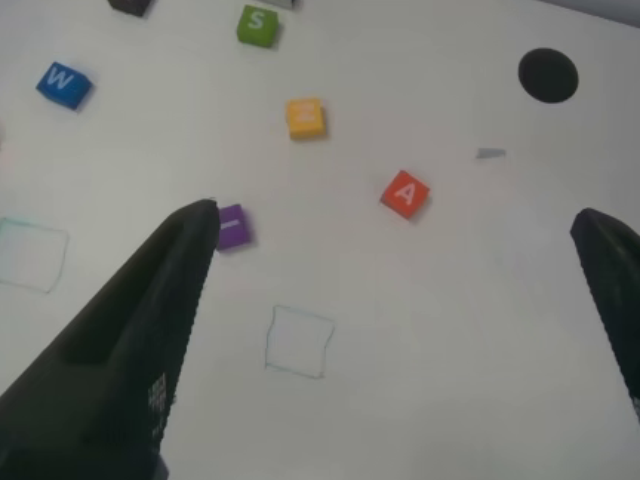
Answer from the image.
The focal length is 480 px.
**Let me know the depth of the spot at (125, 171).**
I'd estimate 41.9 cm.

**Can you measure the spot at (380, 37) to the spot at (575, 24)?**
Approximately 19.7 cm.

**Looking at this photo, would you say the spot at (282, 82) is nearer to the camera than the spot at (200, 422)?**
nope

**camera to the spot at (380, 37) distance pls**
45.0 cm.

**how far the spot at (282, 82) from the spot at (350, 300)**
I'd say 20.6 cm.

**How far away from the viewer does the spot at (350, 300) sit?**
That's 39.3 cm.

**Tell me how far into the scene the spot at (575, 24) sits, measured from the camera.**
Maybe 45.4 cm.

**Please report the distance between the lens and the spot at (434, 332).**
It's about 38.6 cm away.

